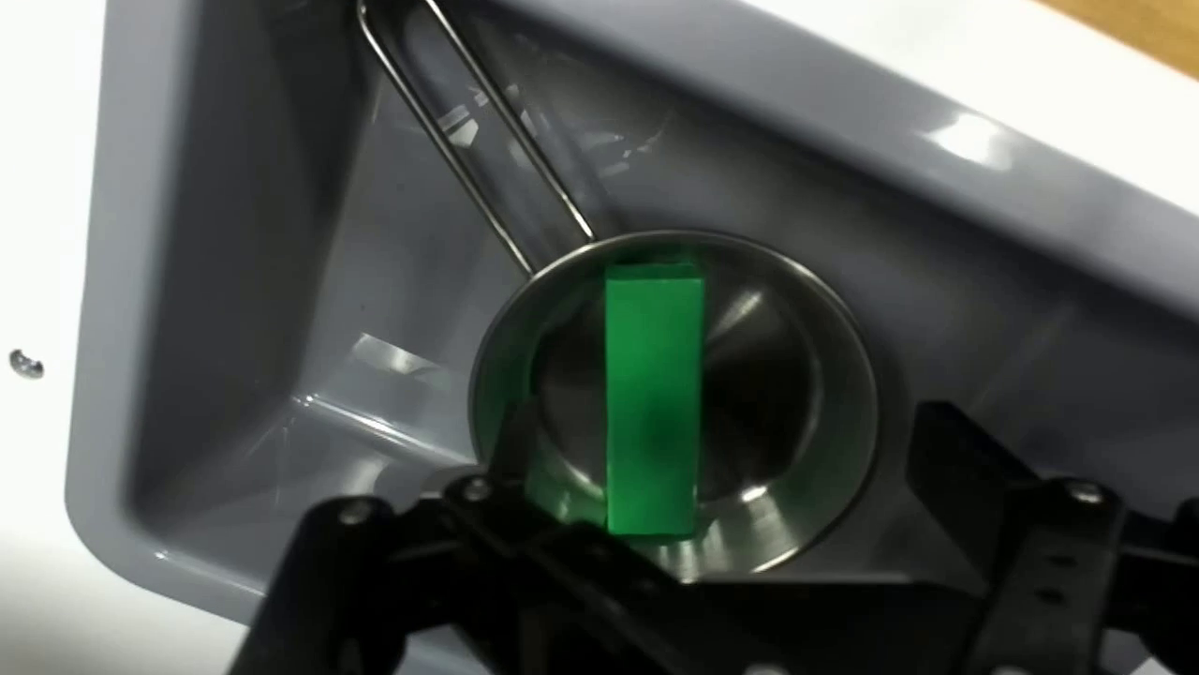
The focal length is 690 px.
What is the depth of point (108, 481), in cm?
17.0
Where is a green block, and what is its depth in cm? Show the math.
Location: (651, 292)
Edges: (606, 399), (700, 399)
Size in pixels = 700 - 606 = 94 px
Physical size ~ 2.8 cm
Depth = focal length * physical size / size in pixels = 690 * 2.8 / 94 = 20.6 cm
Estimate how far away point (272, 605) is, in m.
0.09
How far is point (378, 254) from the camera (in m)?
0.21
